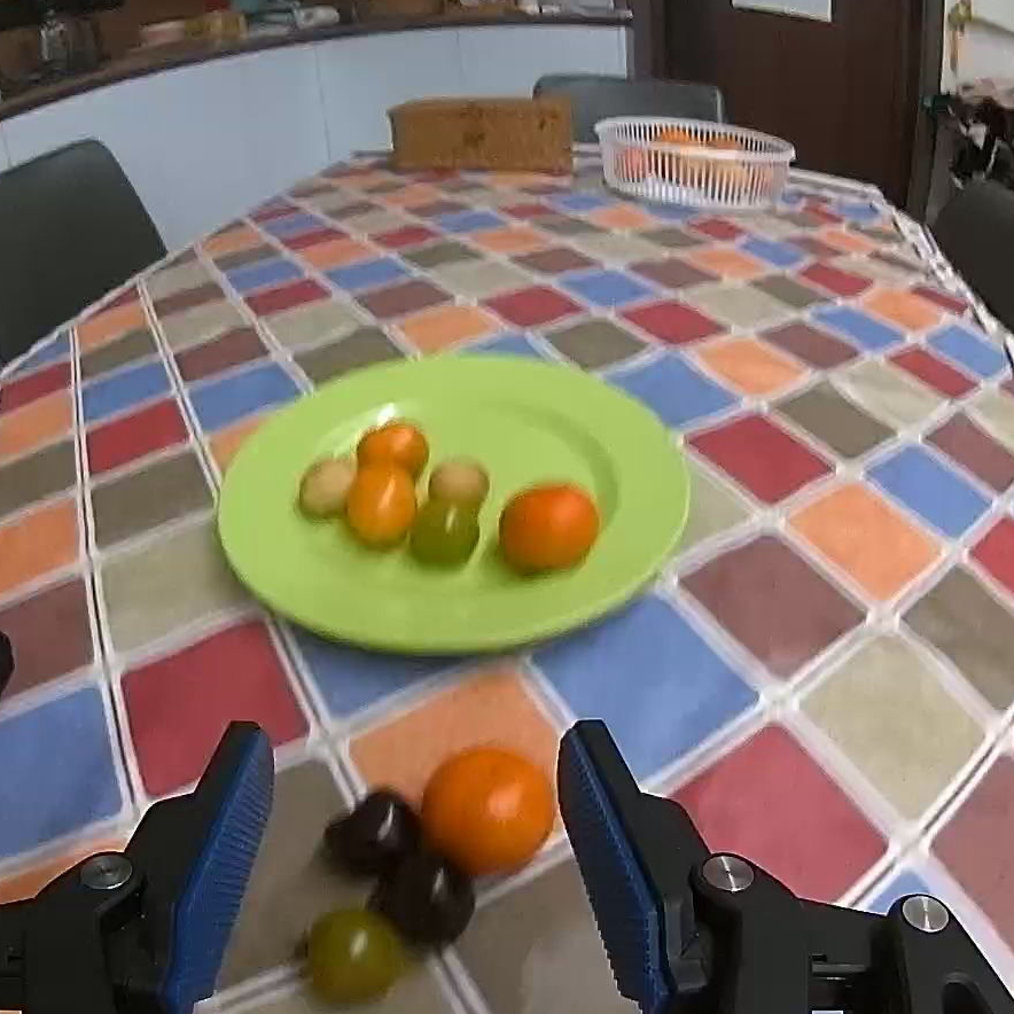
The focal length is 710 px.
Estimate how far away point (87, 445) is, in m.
0.424
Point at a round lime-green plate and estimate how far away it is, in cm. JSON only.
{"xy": [535, 421], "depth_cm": 37.5}
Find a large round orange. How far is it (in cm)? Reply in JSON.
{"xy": [491, 804], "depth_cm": 18.8}
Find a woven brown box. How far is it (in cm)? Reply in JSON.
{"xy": [434, 131], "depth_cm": 87.4}
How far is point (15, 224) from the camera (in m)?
0.918
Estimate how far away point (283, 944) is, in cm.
19.0
